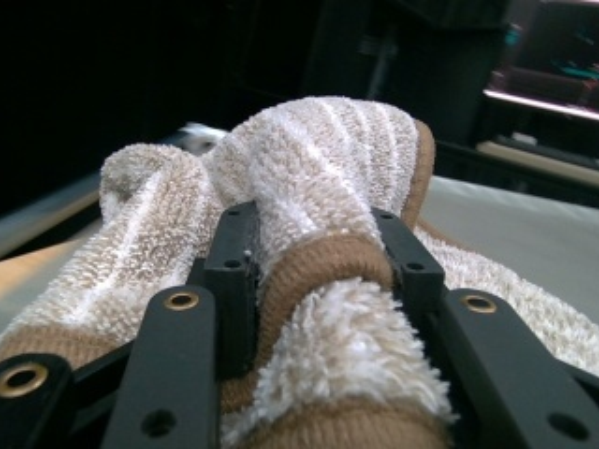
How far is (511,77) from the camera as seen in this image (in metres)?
1.415

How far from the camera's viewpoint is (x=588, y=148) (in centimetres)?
145.8

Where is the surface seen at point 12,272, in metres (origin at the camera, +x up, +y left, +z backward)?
(-0.051, 0.308, -0.414)

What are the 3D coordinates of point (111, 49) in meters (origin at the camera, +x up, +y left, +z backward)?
(0.507, 0.545, -1.138)

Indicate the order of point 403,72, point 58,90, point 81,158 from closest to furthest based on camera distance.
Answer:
1. point 58,90
2. point 81,158
3. point 403,72

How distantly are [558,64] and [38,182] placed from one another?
162.1 centimetres

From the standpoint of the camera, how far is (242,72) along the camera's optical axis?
57.46 inches

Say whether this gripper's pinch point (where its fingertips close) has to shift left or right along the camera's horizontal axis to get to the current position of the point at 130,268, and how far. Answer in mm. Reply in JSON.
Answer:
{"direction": "left", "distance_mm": 44}

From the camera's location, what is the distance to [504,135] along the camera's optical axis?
1539 millimetres

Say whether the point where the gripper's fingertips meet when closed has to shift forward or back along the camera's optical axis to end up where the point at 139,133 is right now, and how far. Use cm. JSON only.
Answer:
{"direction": "forward", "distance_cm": 122.3}

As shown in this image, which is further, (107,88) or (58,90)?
(107,88)

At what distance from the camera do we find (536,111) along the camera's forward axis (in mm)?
1468

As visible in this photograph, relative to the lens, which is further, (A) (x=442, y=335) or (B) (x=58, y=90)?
(B) (x=58, y=90)

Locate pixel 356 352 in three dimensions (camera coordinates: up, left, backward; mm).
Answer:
(-20, -9, -65)

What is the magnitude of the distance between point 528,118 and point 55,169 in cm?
156.5

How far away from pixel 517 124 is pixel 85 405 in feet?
5.617

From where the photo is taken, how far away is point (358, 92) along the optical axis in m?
2.002

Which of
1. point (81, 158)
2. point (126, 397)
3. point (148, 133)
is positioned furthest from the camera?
point (148, 133)

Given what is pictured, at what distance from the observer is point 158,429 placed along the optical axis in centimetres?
5.1

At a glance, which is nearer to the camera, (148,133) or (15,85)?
(15,85)

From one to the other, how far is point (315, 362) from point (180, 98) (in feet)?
4.875

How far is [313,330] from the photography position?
71 millimetres

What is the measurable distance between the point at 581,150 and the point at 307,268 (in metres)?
1.716

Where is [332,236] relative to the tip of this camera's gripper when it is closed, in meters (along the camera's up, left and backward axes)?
(0.004, -0.005, 0.028)

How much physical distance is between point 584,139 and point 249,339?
5.631 feet

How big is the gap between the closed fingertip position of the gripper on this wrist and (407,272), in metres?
0.038

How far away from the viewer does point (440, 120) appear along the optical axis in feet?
5.380
